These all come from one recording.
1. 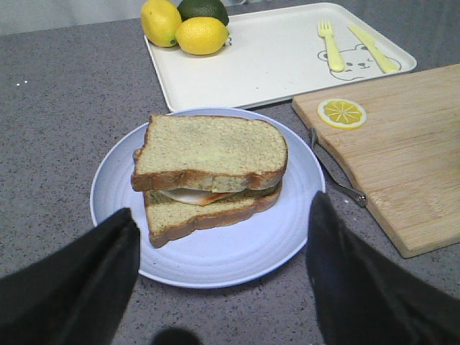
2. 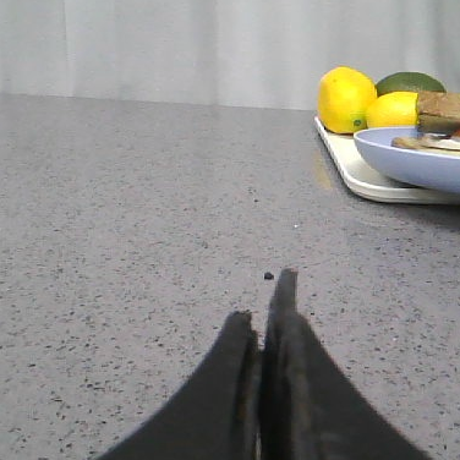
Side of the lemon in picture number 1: left.
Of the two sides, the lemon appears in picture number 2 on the right.
